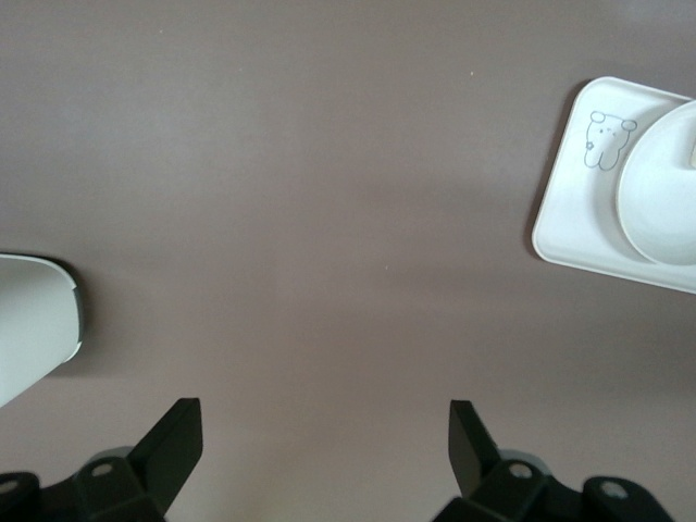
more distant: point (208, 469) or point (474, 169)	Point (208, 469)
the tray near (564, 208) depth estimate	519 mm
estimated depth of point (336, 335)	545 mm
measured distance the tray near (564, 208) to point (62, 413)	697 mm
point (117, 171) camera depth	481 mm
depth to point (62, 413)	549 mm
